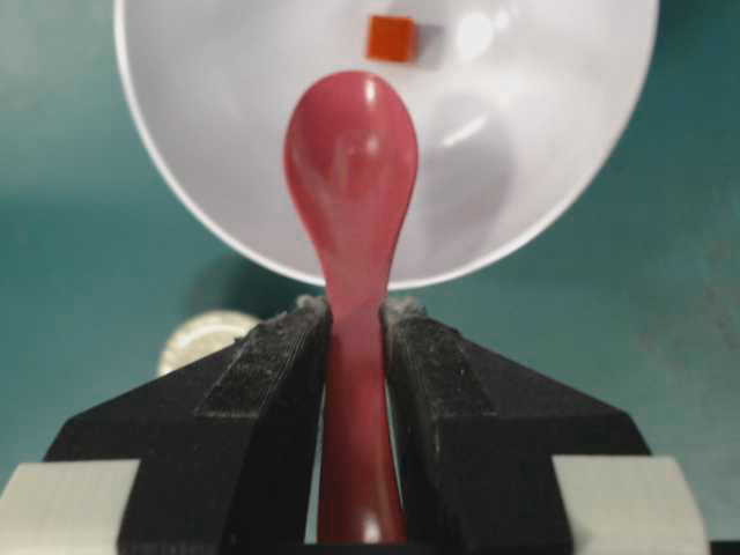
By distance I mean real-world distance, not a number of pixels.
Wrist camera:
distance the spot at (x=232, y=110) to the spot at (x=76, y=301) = 11.9cm
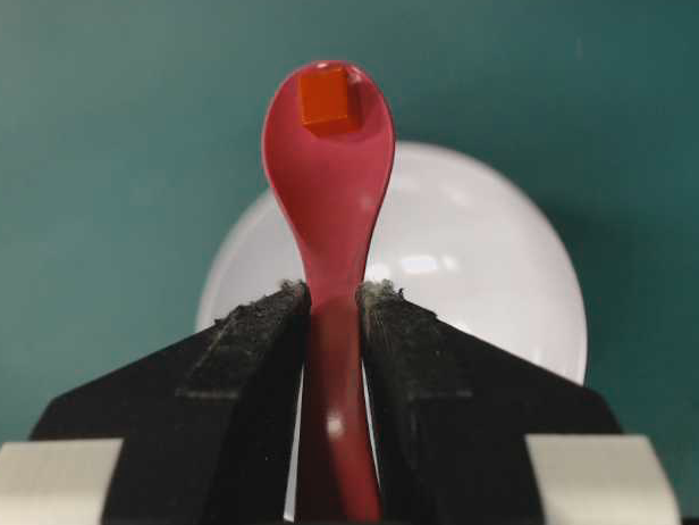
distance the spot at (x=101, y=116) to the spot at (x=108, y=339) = 13.4cm
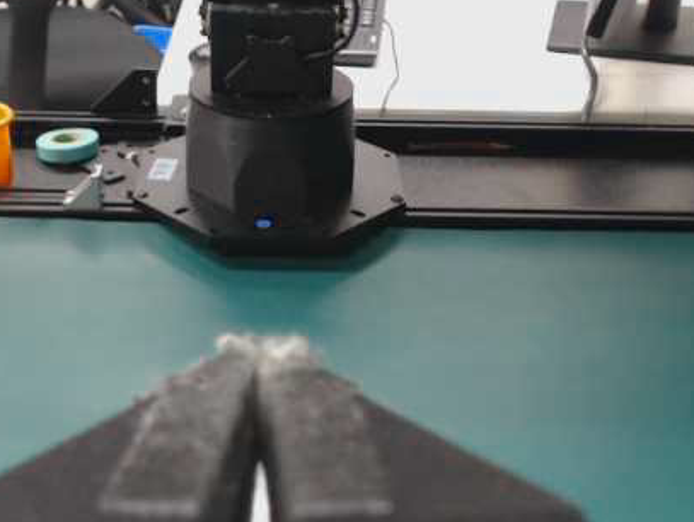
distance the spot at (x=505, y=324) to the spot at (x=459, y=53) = 58.3cm
